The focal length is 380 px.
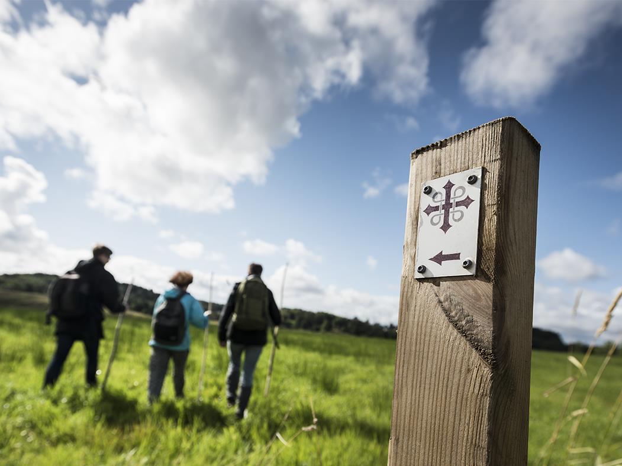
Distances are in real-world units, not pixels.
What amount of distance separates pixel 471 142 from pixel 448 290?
0.40 meters

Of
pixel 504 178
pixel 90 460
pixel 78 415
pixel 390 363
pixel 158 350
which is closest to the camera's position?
pixel 504 178

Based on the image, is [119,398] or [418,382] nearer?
[418,382]

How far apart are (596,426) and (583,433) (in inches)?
43.2

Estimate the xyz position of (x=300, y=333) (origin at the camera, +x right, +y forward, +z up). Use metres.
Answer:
(-0.54, 20.08, -5.32)

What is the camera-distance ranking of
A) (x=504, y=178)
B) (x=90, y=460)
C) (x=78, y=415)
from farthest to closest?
(x=78, y=415), (x=90, y=460), (x=504, y=178)

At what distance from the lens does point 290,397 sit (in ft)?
18.6

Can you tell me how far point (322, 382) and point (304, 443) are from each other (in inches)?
130

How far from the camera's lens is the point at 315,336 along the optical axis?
18530 millimetres

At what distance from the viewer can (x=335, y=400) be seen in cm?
568

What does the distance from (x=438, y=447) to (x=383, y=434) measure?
3.65 m

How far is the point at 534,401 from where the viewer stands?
29.9 feet

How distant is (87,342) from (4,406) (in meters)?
1.13

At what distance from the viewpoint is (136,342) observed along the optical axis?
1045 cm

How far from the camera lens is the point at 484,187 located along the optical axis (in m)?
0.98

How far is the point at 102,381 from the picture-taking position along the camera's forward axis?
608cm

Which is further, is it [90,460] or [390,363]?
[390,363]

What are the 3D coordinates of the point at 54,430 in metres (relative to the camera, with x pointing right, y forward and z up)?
(-2.56, 3.80, -1.97)

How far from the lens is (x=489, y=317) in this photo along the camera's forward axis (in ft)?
3.03

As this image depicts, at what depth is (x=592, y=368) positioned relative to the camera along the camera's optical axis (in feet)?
75.6

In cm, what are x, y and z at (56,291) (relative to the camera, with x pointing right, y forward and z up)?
(-346, 519, -79)

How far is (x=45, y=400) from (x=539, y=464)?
5.45 metres

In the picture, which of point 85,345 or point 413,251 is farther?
point 85,345
